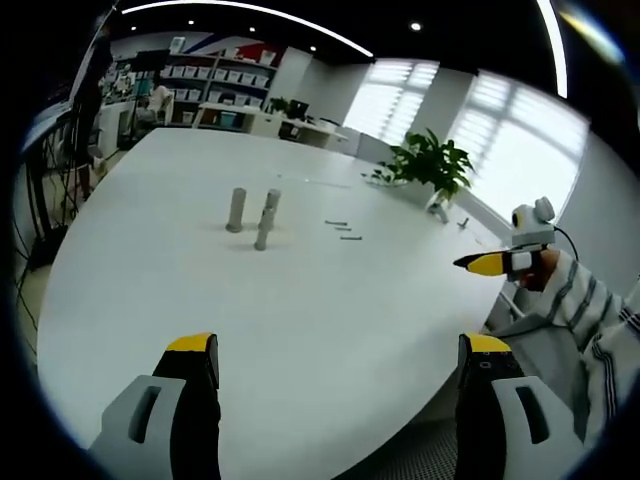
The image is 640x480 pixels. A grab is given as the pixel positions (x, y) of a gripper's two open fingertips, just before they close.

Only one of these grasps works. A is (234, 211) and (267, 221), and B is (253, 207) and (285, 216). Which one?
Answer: B

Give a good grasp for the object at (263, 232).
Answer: [[253, 211], [282, 217]]

